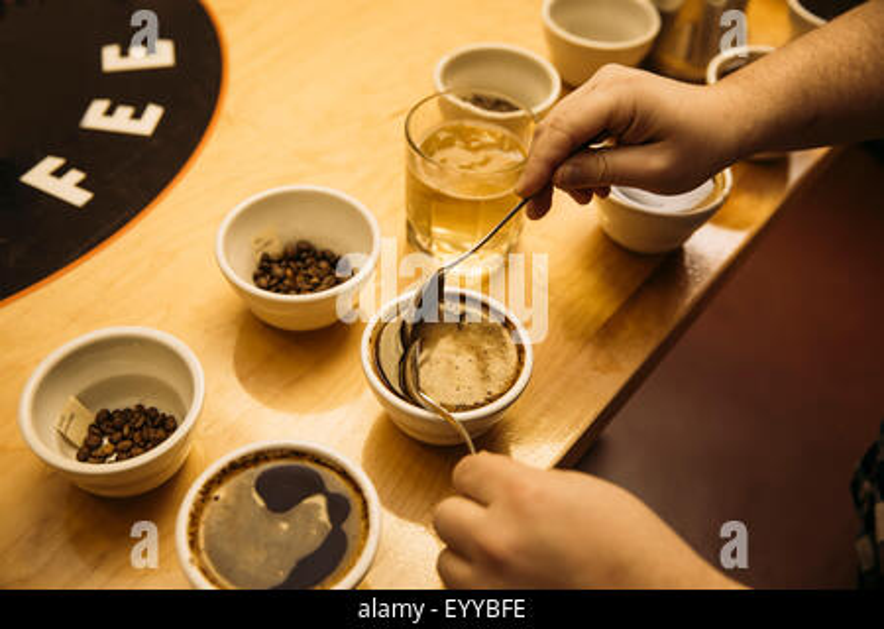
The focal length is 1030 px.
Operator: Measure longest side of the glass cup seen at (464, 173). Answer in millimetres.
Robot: 104
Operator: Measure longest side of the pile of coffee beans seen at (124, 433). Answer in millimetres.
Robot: 51
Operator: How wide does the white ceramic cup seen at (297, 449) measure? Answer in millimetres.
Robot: 90
